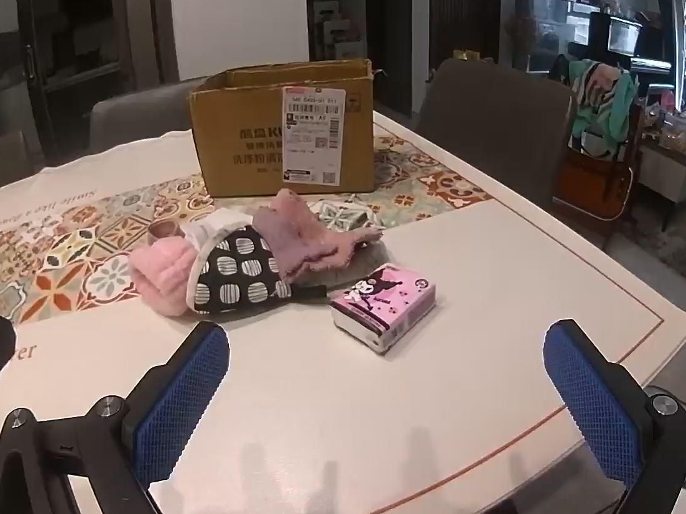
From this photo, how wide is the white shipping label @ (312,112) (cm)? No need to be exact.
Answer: 7 centimetres.
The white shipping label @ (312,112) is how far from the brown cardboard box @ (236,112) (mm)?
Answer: 93 millimetres.
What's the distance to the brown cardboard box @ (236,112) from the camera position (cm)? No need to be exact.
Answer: 43 centimetres.
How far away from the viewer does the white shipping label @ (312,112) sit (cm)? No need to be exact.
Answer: 43 centimetres.
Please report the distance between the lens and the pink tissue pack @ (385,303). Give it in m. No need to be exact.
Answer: 0.28 metres.
